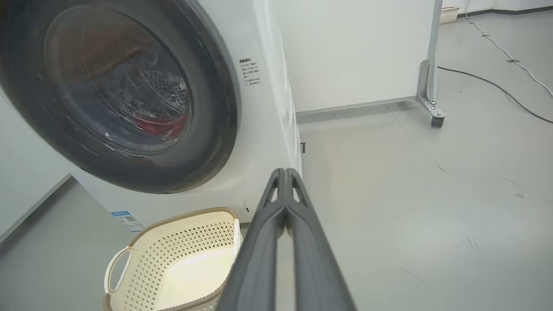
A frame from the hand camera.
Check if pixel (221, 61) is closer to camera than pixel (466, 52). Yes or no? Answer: yes
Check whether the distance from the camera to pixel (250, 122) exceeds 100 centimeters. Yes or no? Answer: no
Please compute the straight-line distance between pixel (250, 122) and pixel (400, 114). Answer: 83.4 centimeters
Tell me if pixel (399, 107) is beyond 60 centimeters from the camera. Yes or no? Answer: yes
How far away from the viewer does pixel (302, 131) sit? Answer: 104.4 centimeters
